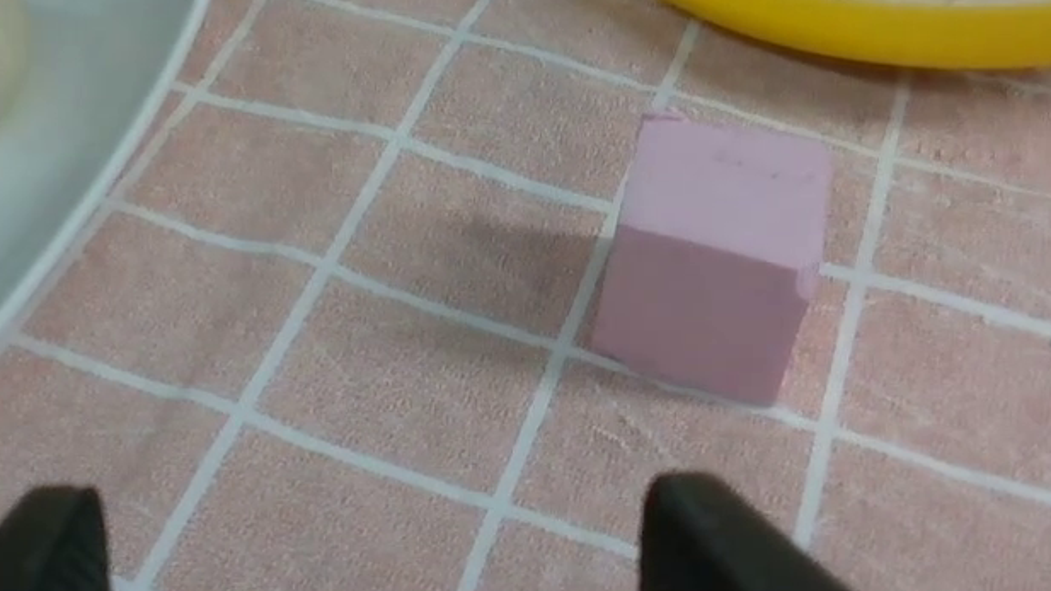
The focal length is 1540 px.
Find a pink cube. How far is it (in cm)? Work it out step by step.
Pixel: (711, 275)
Edges: (686, 385), (745, 129)
Size in pixels = sqrt((745 - 686)**2 + (385 - 129)**2) = 263 px
True size ~ 4.8 cm
Depth = focal length * true size / size in pixels = 1540 * 4.8 / 263 = 28.1 cm
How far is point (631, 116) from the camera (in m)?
0.342
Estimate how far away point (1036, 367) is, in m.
0.291
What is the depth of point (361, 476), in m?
0.268
